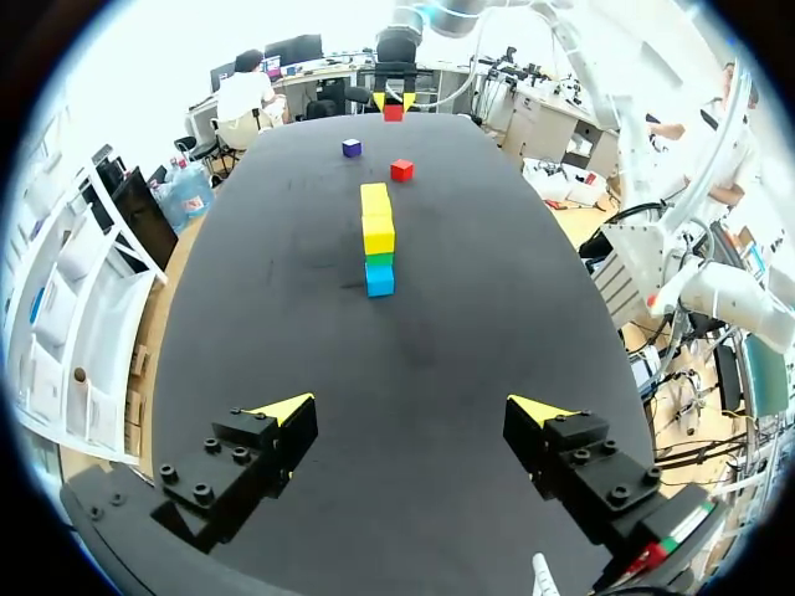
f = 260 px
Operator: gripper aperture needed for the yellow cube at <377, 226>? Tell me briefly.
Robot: 0.031 metres wide.
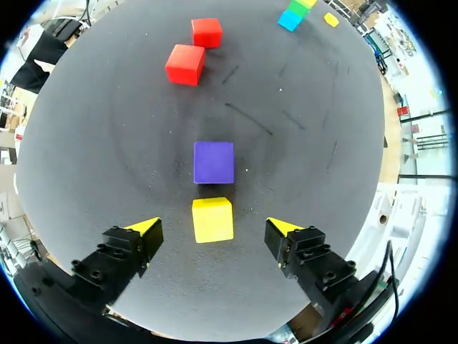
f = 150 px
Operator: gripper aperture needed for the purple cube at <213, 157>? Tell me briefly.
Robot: 0.028 metres wide.
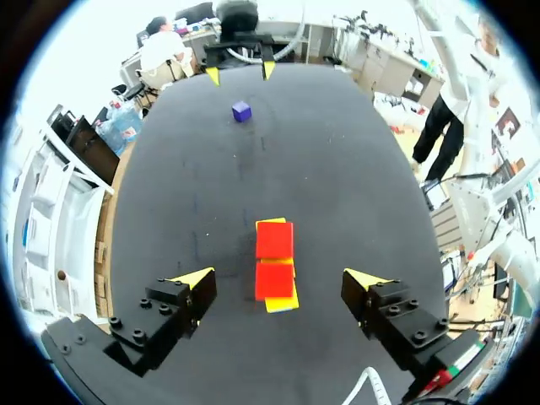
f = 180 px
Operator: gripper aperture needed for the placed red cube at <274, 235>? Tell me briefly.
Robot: 0.030 metres wide.
